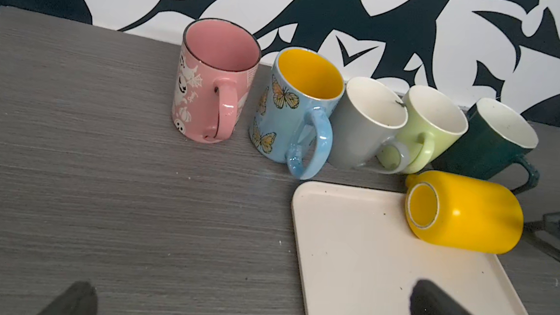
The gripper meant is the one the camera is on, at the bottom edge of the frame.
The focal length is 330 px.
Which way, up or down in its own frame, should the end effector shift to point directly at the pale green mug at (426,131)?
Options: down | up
down
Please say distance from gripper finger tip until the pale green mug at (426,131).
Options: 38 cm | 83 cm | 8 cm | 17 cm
38 cm
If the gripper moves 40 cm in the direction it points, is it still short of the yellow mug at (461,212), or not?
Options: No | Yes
No
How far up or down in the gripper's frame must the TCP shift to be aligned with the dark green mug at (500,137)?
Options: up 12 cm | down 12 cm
down 12 cm
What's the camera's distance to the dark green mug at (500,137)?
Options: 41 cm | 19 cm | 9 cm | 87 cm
41 cm
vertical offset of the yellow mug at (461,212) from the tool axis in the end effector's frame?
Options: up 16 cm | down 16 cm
down 16 cm
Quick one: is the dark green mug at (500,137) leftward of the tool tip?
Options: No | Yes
No
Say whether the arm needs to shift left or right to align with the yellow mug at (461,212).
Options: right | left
right
